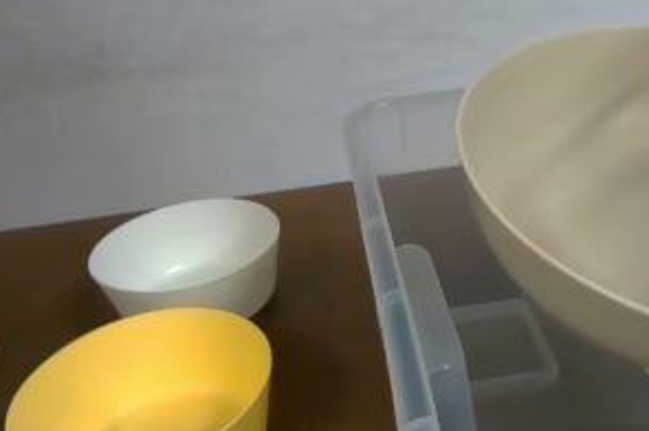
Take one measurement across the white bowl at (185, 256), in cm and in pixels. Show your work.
True size ≈ 12.1 cm
Edge pixels: (91, 257), (276, 257)
Size in the image = 276 - 91 = 185 px
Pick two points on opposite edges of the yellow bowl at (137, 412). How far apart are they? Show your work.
True size ≈ 11.3 cm
Edge pixels: (13, 401), (264, 417)
Size in the image = sqrt((264 - 13)^2 + (417 - 401)^2) = 252 px
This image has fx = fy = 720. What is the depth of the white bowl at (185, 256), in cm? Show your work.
Depth = focal length * true size / size in the image = 720 * 12.1 / 185 = 47.1 cm
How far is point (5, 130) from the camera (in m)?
0.581
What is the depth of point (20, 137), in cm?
58.5
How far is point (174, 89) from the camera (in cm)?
58.4
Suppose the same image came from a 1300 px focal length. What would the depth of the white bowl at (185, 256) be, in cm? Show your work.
Depth = focal length * true size / size in the image = 1300 * 12.1 / 185 = 85.0 cm
